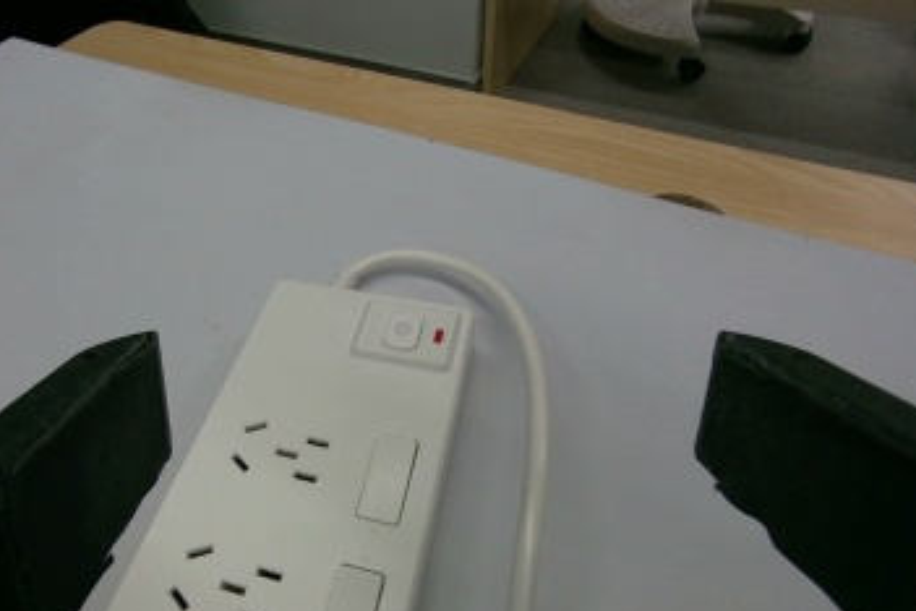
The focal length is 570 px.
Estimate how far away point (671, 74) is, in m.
1.566
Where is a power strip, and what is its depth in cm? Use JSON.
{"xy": [285, 541], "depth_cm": 17.1}
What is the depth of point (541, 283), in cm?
26.5
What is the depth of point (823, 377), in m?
0.075
